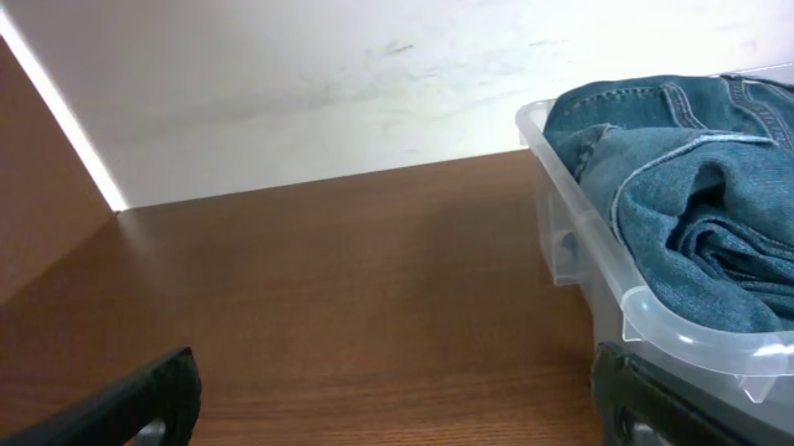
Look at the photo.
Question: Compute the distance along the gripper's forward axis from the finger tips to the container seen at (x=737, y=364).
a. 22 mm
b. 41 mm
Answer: a. 22 mm

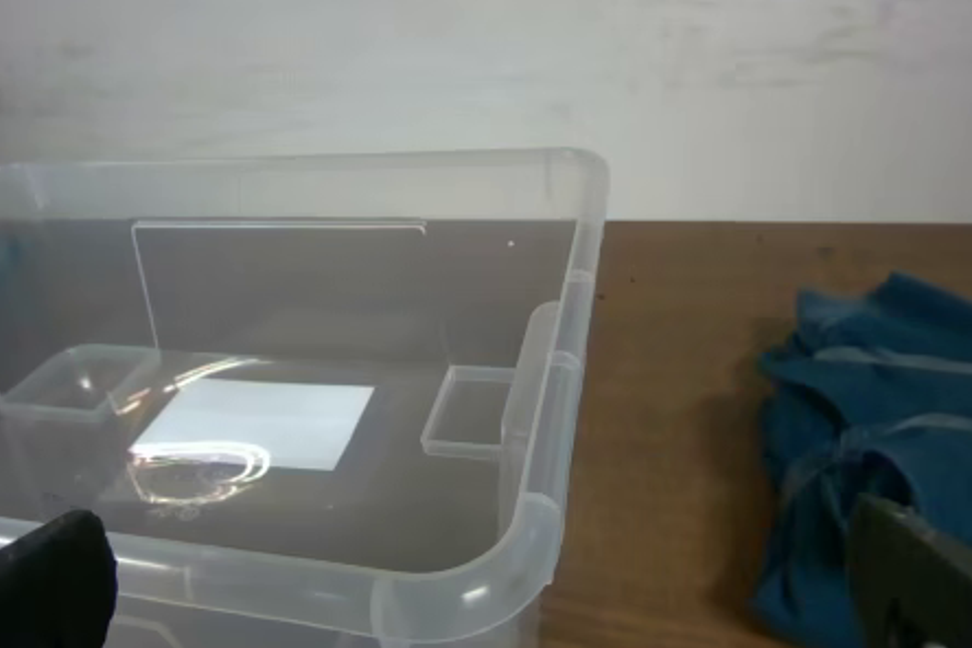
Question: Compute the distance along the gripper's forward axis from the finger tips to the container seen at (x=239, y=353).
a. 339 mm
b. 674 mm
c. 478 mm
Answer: a. 339 mm

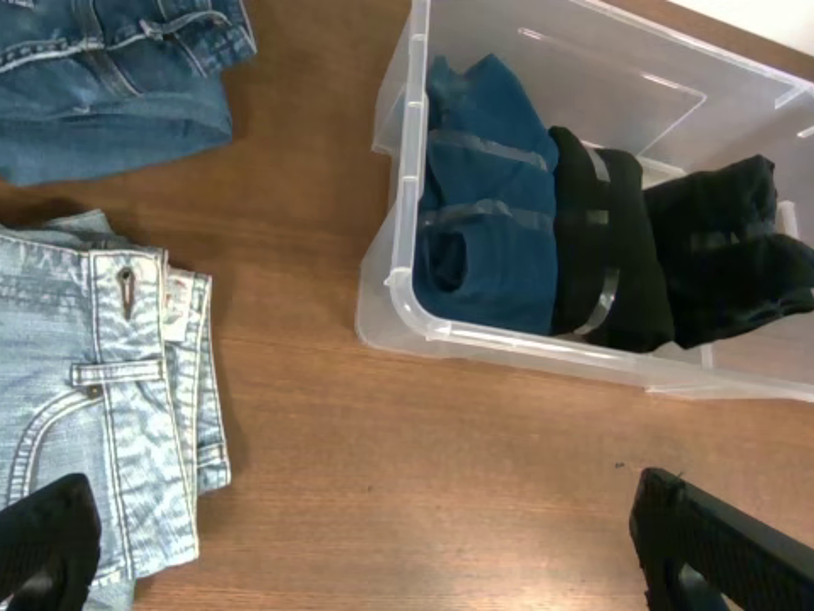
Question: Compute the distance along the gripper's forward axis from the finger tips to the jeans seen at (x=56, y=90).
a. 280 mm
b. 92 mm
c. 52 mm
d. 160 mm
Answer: a. 280 mm

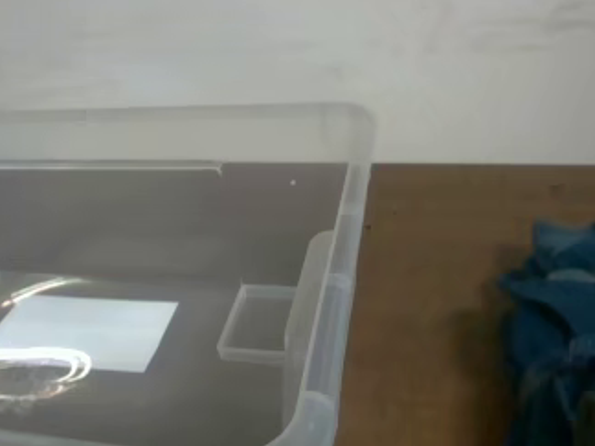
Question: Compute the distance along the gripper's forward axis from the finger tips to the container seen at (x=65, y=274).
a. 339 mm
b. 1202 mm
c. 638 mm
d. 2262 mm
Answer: a. 339 mm

